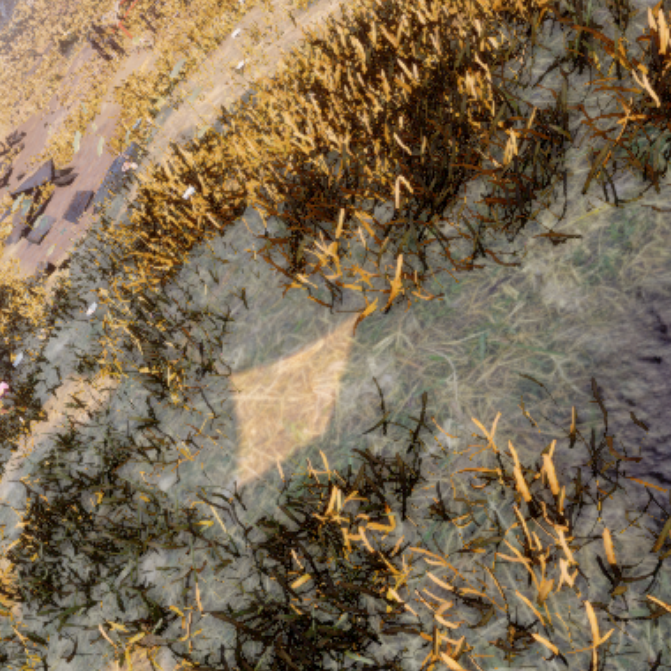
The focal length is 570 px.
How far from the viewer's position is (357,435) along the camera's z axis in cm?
409

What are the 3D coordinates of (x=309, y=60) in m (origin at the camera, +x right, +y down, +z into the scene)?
(-0.38, -3.43, 7.80)

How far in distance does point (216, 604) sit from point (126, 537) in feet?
4.40

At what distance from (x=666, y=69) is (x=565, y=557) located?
10.9 feet

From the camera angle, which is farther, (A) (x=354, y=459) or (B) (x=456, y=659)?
(A) (x=354, y=459)

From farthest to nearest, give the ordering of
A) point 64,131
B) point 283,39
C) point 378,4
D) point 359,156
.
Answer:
point 64,131, point 283,39, point 378,4, point 359,156

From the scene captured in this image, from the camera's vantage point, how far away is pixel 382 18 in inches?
286

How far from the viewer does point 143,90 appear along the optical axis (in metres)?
15.2

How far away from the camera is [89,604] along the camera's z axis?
177 inches

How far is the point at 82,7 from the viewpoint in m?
33.7

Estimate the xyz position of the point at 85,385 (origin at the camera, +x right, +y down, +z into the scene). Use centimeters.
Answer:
(-323, 67, 699)

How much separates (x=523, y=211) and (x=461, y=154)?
2.42 ft

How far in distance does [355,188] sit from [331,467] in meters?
2.74

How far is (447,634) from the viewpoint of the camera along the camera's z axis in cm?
295

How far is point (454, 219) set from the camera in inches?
191

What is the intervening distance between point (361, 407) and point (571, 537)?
5.92 ft

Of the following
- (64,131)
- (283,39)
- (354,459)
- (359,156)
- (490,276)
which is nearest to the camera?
(354,459)

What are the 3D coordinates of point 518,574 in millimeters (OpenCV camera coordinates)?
(966, 1289, 2958)

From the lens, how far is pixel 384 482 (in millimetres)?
3733

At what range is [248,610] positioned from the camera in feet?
11.0

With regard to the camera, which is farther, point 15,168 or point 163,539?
point 15,168

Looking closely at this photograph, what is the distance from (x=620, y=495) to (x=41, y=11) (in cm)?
5473
